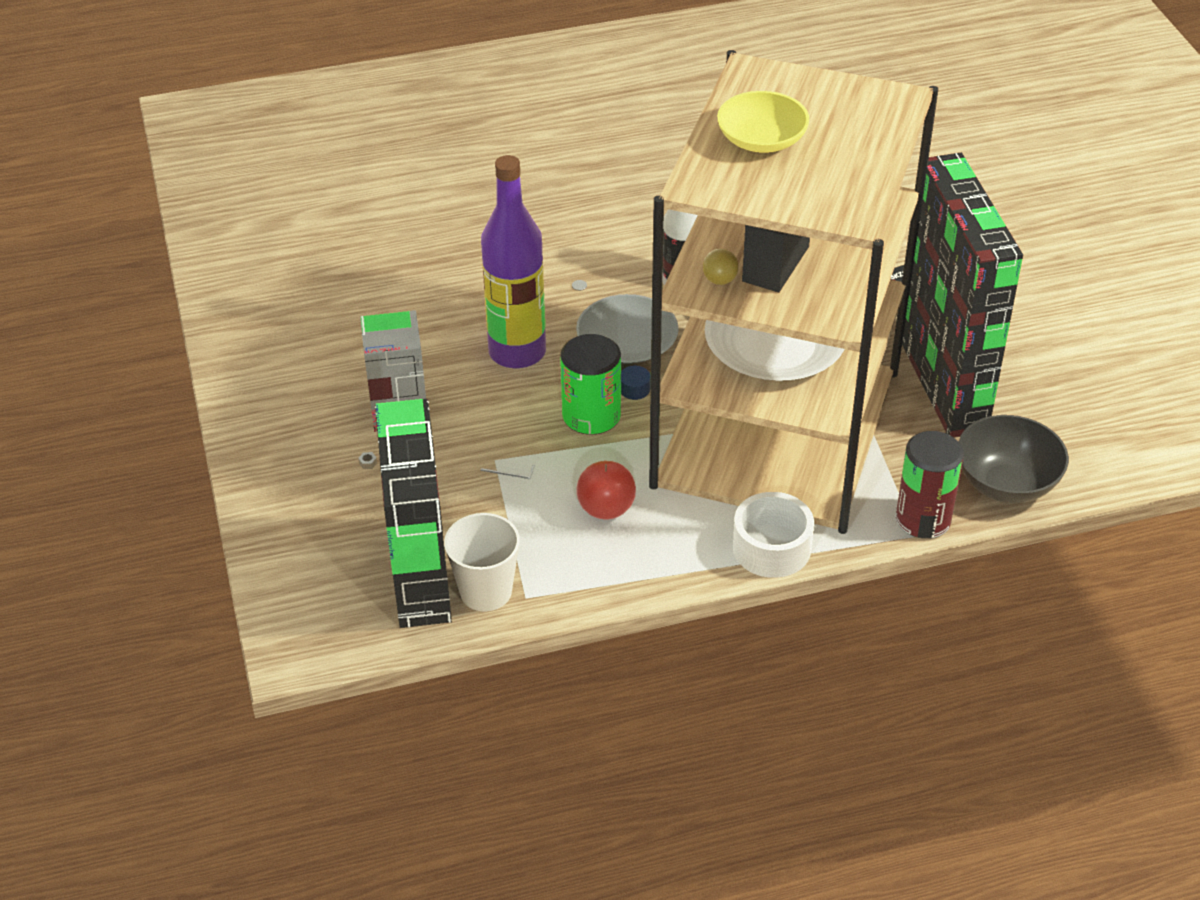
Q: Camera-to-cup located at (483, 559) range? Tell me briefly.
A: 2.19 m.
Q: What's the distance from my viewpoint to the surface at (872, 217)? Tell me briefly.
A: 1.96 m or so.
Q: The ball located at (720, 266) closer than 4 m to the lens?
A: Yes
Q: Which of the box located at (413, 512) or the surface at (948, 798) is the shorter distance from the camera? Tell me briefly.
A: The box located at (413, 512), I think.
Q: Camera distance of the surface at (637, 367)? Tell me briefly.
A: About 2.42 m from the camera.
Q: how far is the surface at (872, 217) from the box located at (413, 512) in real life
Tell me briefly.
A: Straight line: 0.57 m.
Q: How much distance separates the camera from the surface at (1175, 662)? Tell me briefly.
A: Looks like 3.28 m.
